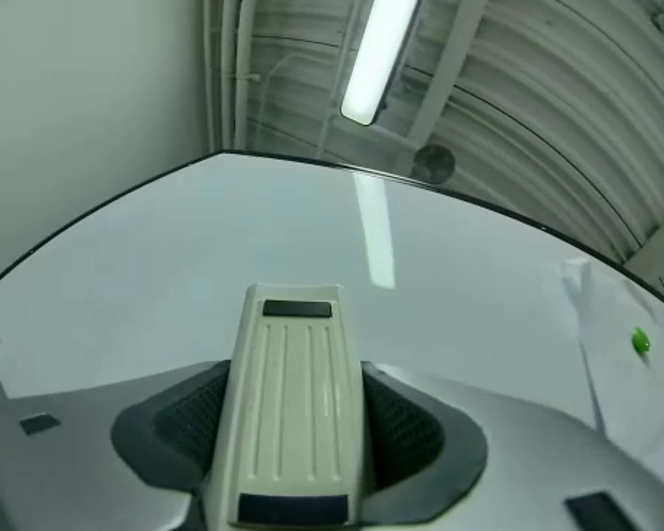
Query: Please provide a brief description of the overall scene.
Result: The photo shows an indoor space viewed from a low angle, with a large, glossy white panel resembling a whiteboard behind a beige and grey gripper. Above it is a ribbed ceiling with pipes and a lamp, and a plain wall stands on the left.
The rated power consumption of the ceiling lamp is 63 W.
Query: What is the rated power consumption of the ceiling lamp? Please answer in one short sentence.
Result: The ceiling lamp has a rated power consumption of 63 W.
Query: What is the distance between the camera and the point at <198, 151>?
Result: ~1706 millimeters.
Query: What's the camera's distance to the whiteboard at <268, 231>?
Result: ~176 millimeters.
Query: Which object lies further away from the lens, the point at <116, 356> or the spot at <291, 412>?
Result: The point at <116, 356>.
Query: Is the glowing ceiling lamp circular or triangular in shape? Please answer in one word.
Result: Rectangular.
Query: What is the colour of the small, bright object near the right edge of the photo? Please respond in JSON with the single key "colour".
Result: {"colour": "green"}
